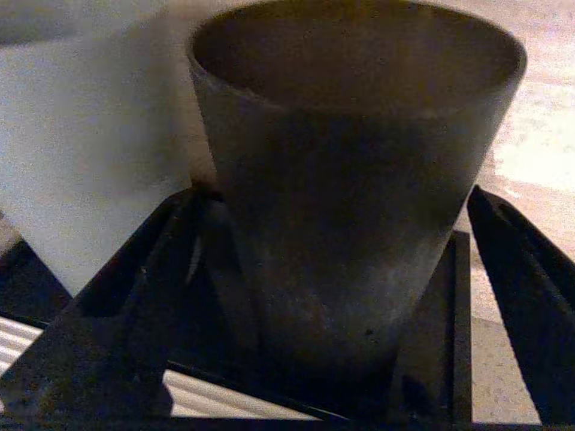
[INFO] the white cup at pixel column 70, row 149 depth value: 4.3 in
[INFO] the surface at column 32, row 145 depth value: 4.1 in
[INFO] the surface at column 97, row 106 depth value: 4.2 in
[INFO] the surface at column 214, row 379 depth value: 5.7 in
[INFO] the surface at column 481, row 327 depth value: 9.2 in
[INFO] the surface at column 313, row 391 depth value: 5.5 in
